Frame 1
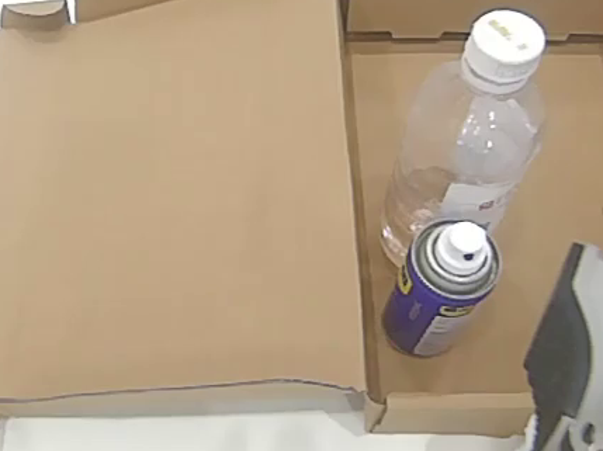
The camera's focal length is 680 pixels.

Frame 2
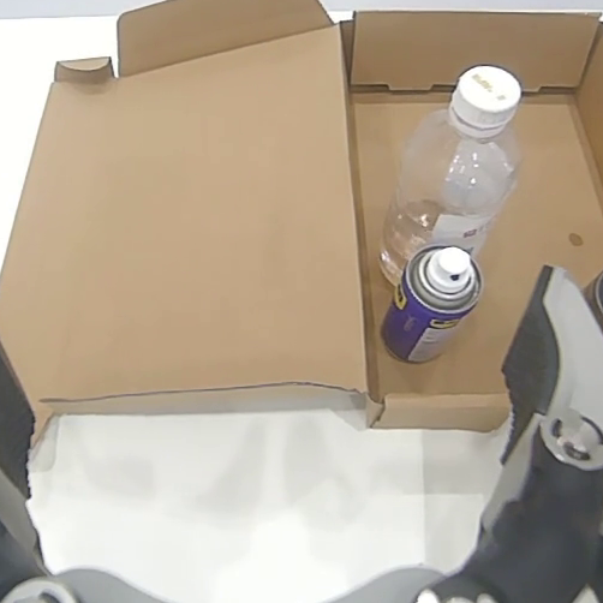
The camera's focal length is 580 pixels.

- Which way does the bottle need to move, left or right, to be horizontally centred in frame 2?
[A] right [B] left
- [B]
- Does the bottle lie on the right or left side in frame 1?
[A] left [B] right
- [B]
